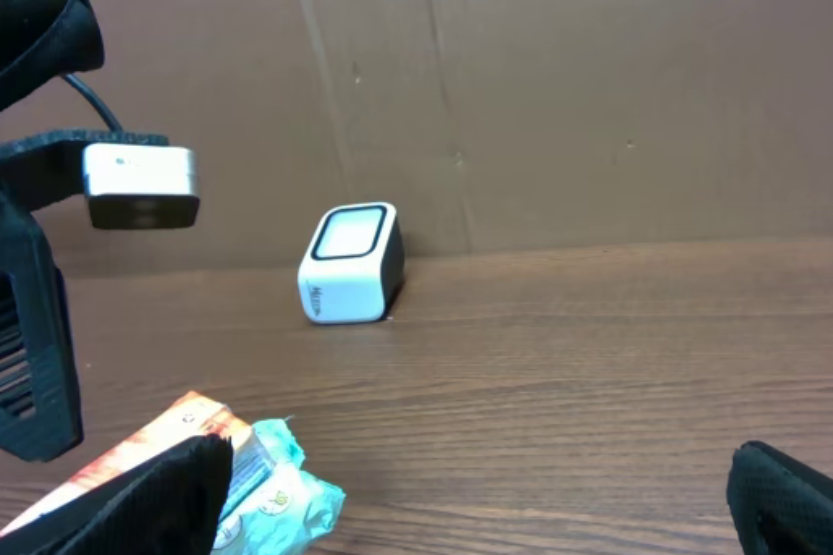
How far in front of the end effector tip, along its axis, is the scanner at (351, 264)?
Approx. 40.2 cm.
On which side, left or right, of the fingers is the scanner at (351, 264)?
Left.
